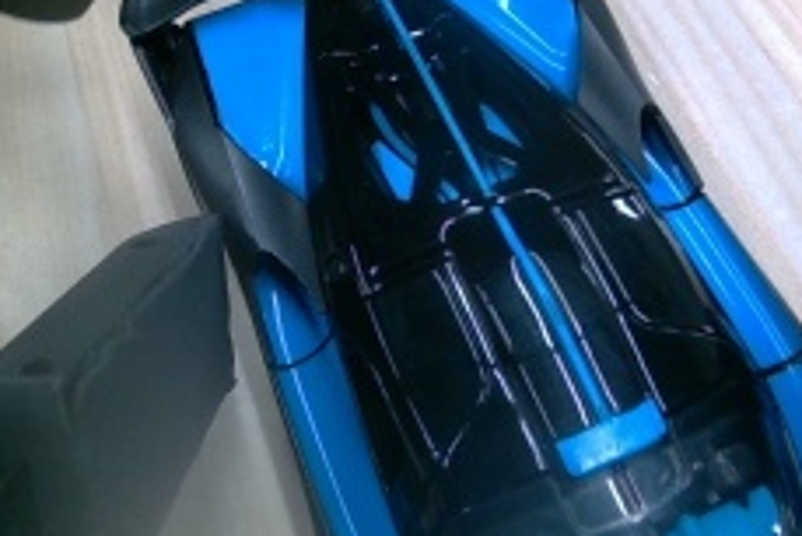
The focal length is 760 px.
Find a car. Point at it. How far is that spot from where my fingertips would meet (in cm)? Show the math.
Where the fingertips would meet: at (517, 254), depth ~ 11.2 cm
Car: at (590, 460), depth ~ 8.2 cm
Ahead = object depth - fingertip depth = 8.2 - 11.2 = -3.0 cm
Right of the fingertips ~ 0.5 cm
Down from the fingertips ~ 2.0 cm
Distance = sqrt(ahead**2 + right**2 + down**2) = sqrt((-3.0)**2 + 0.5**2 + 2.0**2) = 3.6 cm
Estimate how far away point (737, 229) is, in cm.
12.7
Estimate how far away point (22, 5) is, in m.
0.098
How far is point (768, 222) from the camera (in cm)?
12.8
